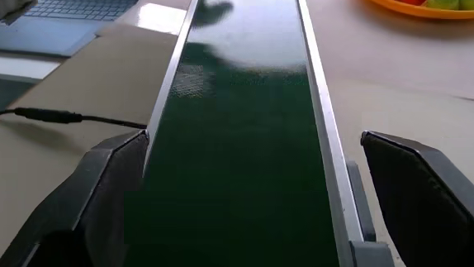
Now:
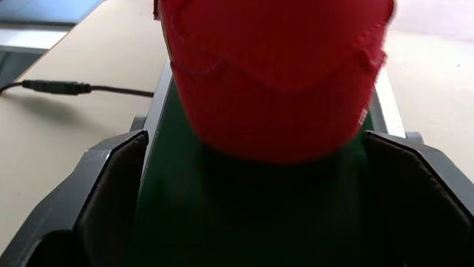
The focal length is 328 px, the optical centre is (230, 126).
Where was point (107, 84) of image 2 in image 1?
[97, 115]
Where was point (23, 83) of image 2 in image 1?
[16, 111]
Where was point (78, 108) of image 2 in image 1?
[68, 136]
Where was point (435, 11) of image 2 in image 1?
[383, 65]
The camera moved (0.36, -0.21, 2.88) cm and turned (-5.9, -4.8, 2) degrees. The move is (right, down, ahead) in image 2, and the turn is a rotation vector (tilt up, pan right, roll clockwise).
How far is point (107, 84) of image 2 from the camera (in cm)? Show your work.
Same point in image 1: (97, 115)
Lens distortion: small
Corrected for the turn = (97, 115) rotated by (5.9, 4.8, -2) degrees = (126, 86)
Disparity in x = 126 - 107 = 19 px
Pixels from centre = 126 - 230 = -104 px
Depth = (focal length · move right - pixels from centre · move ahead) / disparity = (328 · 0.36 - (-104) · 2.88) / 19 = (118.08 - (-299.52)) / 19 = 417.6 / 19 = 22.0 cm
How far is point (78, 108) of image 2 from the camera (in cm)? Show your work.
Same point in image 1: (68, 136)
Lens distortion: small
Corrected for the turn = (68, 136) rotated by (5.9, 4.8, -2) degrees = (101, 107)
Disparity in x = 101 - 78 = 23 px
Pixels from centre = 101 - 230 = -129 px
Depth = (focal length · move right - pixels from centre · move ahead) / disparity = (328 · 0.36 - (-129) · 2.88) / 23 = (118.08 - (-371.52)) / 23 = 489.6 / 23 = 21.3 cm
